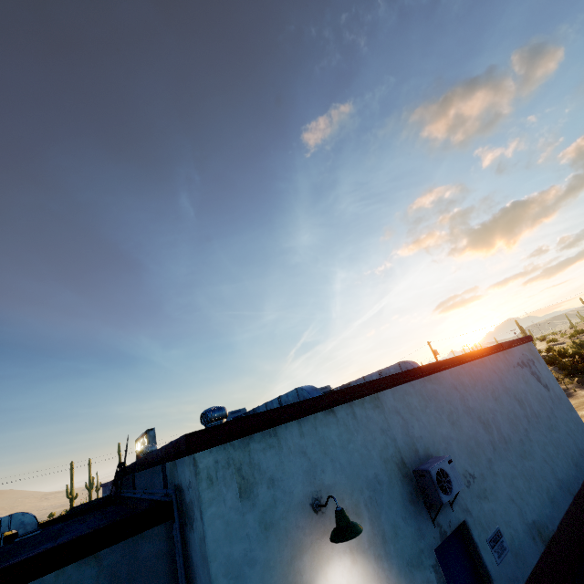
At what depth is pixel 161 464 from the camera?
16.7 feet

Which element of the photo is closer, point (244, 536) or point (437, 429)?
point (244, 536)

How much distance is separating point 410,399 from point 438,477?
156 centimetres

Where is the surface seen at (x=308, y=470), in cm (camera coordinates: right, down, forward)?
(26, 275, 450)

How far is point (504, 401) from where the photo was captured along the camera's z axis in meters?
8.42

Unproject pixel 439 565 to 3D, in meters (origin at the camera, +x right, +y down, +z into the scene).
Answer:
(2.45, 4.54, 4.86)

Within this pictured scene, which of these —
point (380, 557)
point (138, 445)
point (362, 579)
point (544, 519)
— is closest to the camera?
point (362, 579)

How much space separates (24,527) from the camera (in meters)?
8.20

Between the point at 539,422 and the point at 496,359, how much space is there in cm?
207

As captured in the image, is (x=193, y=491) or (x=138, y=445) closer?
(x=193, y=491)

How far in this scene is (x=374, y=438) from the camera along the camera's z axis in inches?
214

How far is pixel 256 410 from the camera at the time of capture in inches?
410

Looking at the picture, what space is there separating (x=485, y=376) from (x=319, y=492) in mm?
6745

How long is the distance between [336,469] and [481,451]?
14.3ft

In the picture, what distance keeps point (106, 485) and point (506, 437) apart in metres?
19.7

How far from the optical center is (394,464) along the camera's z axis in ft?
17.6

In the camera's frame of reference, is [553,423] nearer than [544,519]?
No

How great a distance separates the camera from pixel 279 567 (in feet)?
12.1

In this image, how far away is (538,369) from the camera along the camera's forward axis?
1080 cm

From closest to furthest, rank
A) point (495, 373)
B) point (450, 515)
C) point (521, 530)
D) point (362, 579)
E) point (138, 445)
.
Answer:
point (362, 579) → point (450, 515) → point (521, 530) → point (495, 373) → point (138, 445)

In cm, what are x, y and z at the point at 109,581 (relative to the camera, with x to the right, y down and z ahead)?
(-249, 394, 397)

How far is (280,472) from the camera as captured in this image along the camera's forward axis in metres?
4.27

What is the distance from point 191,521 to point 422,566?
3.77m
